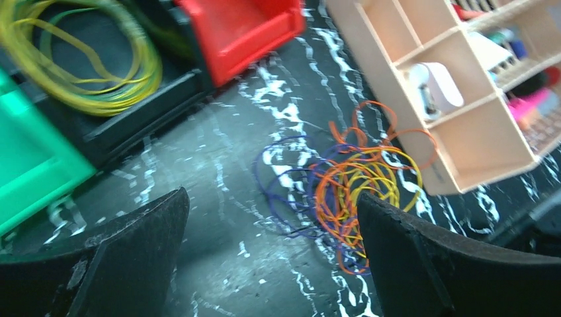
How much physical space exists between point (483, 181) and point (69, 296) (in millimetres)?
367

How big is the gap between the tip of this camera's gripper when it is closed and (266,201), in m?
0.139

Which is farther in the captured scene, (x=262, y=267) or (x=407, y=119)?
(x=407, y=119)

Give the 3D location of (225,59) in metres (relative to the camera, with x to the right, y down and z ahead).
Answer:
(-0.043, -0.090, 0.251)

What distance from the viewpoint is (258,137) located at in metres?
0.297

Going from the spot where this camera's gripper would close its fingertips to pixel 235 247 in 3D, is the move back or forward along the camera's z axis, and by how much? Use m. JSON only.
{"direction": "forward", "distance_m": 0.119}

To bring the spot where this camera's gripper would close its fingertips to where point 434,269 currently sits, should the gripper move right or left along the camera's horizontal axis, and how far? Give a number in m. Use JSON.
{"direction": "right", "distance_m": 0.046}

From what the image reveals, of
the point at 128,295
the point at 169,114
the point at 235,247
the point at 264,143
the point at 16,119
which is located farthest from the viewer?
the point at 264,143

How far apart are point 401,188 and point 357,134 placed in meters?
0.085

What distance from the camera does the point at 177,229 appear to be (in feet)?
0.445

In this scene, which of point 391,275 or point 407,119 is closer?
point 391,275

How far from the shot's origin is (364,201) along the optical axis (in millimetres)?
138

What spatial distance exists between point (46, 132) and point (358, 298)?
12.11 inches

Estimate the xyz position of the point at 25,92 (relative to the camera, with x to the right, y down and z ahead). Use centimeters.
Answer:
(-14.8, -4.1, 16.8)

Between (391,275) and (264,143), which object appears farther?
(264,143)

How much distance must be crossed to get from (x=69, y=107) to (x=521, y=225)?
55.3cm

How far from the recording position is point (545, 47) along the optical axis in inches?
17.26

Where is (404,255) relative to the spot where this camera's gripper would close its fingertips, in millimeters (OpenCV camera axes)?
(46, 14, -54)

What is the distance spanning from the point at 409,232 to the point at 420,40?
326mm

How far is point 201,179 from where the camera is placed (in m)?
0.270

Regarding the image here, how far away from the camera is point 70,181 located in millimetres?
207

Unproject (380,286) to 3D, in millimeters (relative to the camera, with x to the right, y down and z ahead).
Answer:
(44, 52, 117)

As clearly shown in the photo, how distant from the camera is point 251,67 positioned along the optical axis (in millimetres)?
309

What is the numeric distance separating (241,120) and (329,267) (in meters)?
0.177

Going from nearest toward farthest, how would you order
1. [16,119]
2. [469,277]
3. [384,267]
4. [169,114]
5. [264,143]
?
1. [469,277]
2. [384,267]
3. [16,119]
4. [169,114]
5. [264,143]

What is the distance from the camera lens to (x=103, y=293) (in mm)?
77

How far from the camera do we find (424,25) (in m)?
0.327
